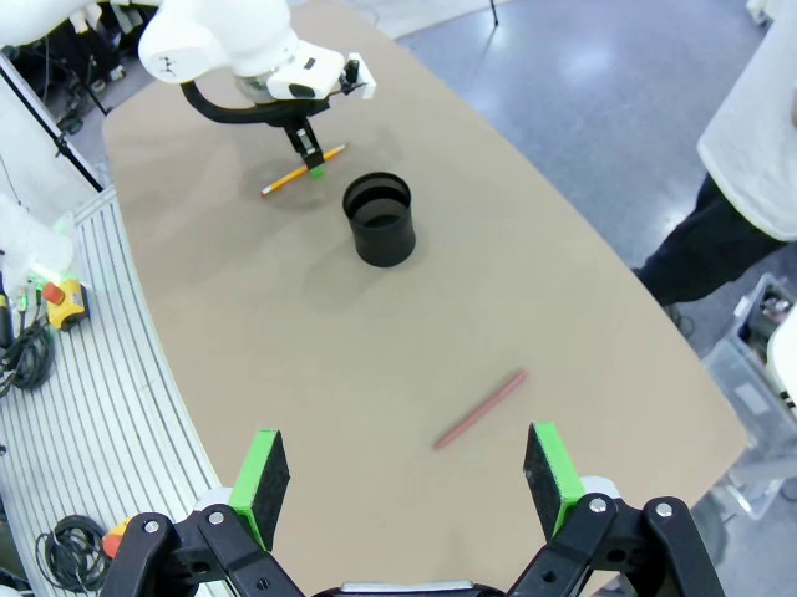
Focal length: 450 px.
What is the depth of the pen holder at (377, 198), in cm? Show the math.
Physical span ≈ 12.2 cm
Edge pixels: (373, 172), (383, 266)
Apparent span = √((383 − 373)² + (266 − 172)²) = 95 px
Distance = focal length × physical span ÷ apparent span = 450 × 12.2 ÷ 95 = 57.8 cm
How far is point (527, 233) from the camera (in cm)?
59.6
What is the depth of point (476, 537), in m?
0.462
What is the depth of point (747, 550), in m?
1.127
